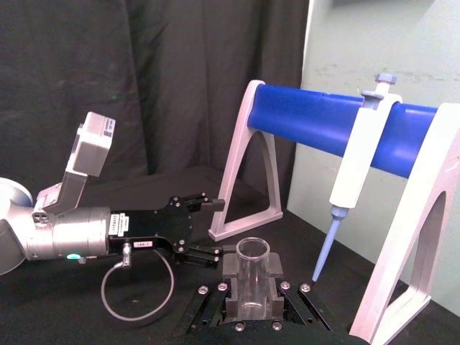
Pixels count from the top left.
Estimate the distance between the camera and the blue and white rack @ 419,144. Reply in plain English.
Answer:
Approximately 26.6 centimetres.
